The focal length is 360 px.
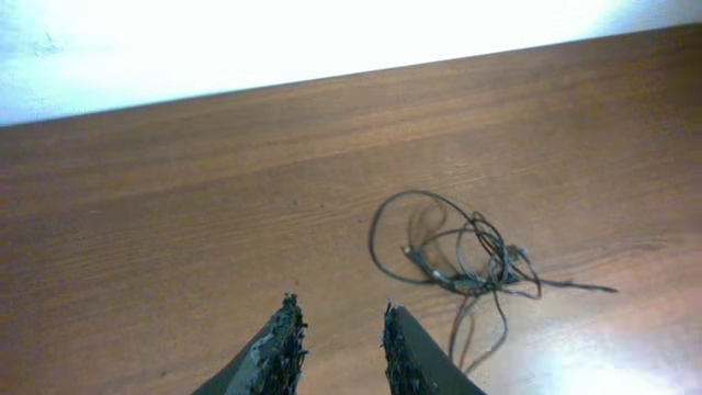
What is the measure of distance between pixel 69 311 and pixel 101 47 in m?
0.333

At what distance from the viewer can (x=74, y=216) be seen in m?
0.479

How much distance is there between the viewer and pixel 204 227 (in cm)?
49.3

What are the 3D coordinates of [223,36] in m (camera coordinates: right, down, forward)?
(-0.176, -0.220, 0.483)

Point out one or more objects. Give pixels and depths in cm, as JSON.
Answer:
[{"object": "bright white wall", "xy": [219, 44], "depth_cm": 49.4}]

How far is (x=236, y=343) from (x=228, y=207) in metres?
0.183

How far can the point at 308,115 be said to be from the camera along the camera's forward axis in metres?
0.580

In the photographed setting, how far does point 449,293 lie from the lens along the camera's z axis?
49.8cm

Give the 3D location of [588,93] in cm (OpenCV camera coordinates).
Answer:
(44.9, -19.8, 67.0)

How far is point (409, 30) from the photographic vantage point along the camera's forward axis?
56.8cm

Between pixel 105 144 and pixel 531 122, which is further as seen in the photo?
pixel 531 122

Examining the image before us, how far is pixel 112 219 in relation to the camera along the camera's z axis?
0.483m

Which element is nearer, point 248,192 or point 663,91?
point 248,192

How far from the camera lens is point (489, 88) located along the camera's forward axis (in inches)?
25.45

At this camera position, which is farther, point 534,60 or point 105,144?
point 534,60

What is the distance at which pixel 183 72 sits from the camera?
1.708ft

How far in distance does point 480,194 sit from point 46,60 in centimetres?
62.3

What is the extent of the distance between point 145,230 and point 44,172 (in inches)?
6.80
